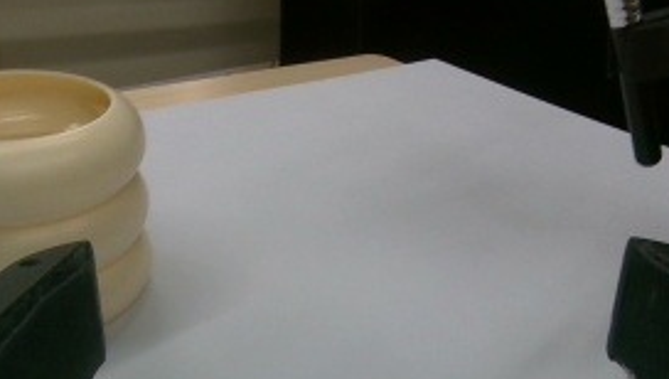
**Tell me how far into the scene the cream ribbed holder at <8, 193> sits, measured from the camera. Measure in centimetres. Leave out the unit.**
18.4

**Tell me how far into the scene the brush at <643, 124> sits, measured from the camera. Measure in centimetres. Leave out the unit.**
25.4

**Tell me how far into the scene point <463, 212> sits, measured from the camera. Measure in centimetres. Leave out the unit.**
38.2

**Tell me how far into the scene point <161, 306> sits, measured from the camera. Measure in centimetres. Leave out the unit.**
26.0

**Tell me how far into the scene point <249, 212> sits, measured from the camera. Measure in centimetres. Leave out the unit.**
34.4

